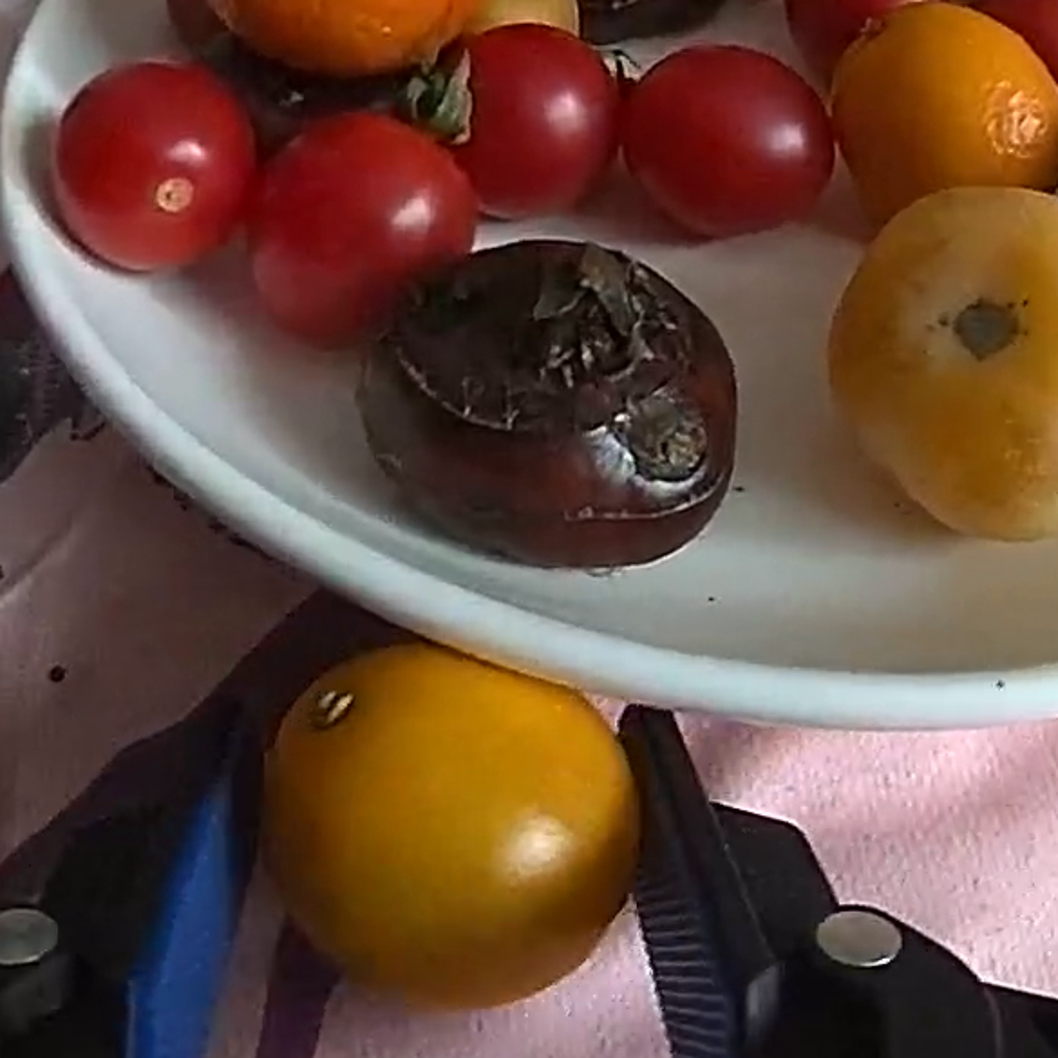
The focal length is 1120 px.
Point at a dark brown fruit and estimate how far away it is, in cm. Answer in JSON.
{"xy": [548, 402], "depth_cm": 11.8}
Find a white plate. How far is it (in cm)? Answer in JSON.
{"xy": [820, 606], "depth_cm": 12.3}
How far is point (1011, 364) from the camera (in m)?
0.109
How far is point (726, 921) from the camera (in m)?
0.081
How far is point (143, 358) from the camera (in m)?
0.133
